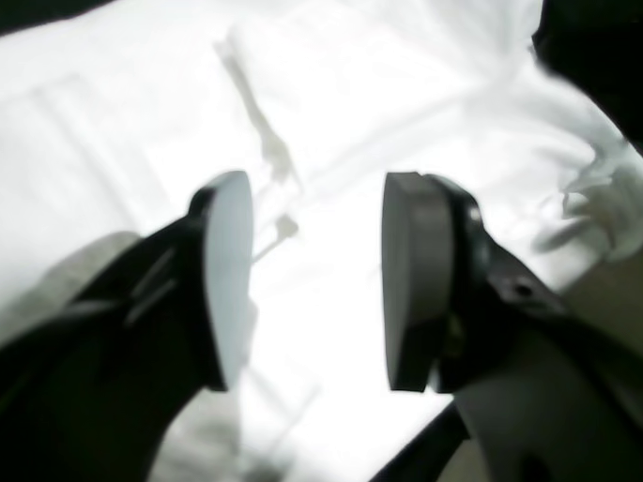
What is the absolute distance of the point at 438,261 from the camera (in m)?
0.09

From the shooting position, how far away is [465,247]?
86 millimetres

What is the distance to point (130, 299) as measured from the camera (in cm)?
7.8

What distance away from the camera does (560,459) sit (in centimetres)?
6.6

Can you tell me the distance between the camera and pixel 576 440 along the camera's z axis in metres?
0.06
